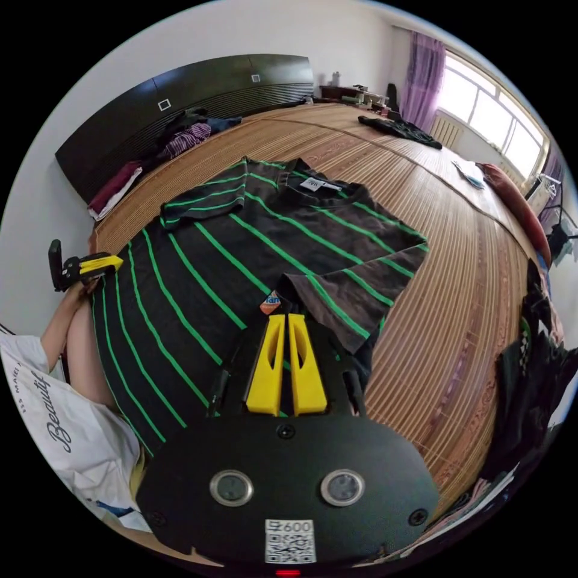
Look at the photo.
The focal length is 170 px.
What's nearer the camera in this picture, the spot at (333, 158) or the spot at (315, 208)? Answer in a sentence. Of the spot at (333, 158) and the spot at (315, 208), the one in front from the camera's view is the spot at (315, 208).
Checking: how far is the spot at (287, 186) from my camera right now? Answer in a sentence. The range from the camera to the spot at (287, 186) is 37.9 centimeters.
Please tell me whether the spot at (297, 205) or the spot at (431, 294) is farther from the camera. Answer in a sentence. Between the spot at (297, 205) and the spot at (431, 294), the one lying at greater depth is the spot at (297, 205).
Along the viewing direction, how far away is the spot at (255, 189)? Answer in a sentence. Measured from the camera, the spot at (255, 189) is 43.5 centimeters away.
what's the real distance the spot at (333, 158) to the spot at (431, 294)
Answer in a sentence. The vector from the spot at (333, 158) to the spot at (431, 294) has a length of 56.7 centimeters.
